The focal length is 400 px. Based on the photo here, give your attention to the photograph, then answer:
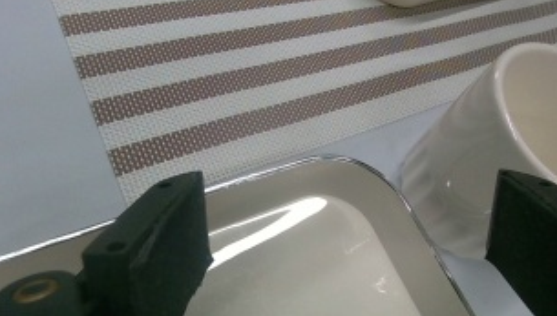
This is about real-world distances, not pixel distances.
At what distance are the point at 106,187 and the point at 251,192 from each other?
52mm

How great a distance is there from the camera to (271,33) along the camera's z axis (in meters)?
0.200

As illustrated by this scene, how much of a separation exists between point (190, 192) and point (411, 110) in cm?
14.6

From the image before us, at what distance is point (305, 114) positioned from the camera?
0.181 metres

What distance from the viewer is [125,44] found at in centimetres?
17.7

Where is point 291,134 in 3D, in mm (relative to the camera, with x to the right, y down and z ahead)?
(6, -10, 174)

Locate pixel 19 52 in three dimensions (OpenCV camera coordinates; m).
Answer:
(-0.101, -0.041, 0.164)

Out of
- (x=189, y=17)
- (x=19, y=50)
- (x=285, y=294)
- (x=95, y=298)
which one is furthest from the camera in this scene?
(x=189, y=17)

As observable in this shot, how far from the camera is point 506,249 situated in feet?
0.287

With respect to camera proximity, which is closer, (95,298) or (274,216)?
(95,298)

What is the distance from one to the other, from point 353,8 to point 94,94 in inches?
5.62

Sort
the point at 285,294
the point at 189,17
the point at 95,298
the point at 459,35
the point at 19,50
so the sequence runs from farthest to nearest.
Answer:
the point at 459,35
the point at 189,17
the point at 19,50
the point at 285,294
the point at 95,298

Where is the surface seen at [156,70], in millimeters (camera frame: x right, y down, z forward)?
(-52, -37, 174)

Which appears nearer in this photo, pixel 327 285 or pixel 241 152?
pixel 327 285

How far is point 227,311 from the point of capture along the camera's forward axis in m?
0.134

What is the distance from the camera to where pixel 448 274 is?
0.132 m

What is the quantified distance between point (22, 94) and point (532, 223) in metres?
0.172

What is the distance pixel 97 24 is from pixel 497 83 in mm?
161

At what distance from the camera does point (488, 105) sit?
0.118m

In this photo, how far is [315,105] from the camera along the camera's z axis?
7.27 inches

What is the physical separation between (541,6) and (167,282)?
321 millimetres

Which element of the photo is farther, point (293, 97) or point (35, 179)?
point (293, 97)

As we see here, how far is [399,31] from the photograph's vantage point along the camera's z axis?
223 mm
